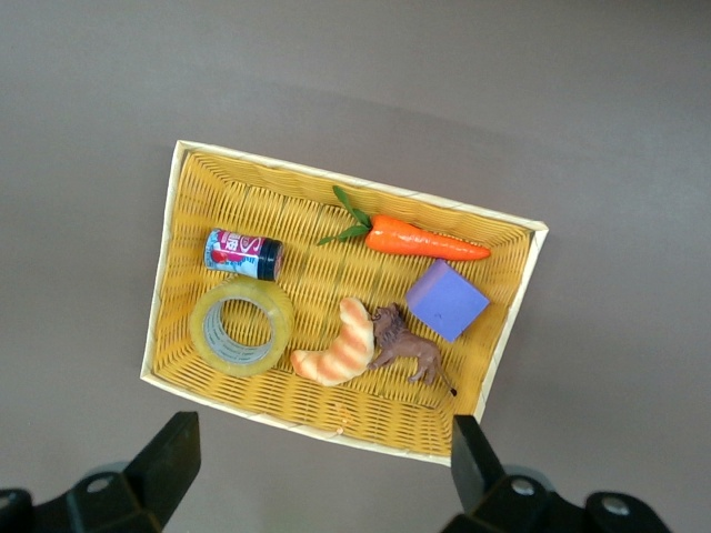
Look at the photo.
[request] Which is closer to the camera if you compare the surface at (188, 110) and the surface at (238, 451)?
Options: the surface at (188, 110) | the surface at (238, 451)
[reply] the surface at (188, 110)
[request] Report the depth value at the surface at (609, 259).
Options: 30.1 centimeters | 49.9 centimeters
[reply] 49.9 centimeters
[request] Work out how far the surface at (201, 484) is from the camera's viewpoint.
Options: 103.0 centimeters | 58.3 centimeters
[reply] 58.3 centimeters
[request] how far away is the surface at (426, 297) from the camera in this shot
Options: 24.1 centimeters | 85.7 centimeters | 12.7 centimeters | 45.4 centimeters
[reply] 45.4 centimeters
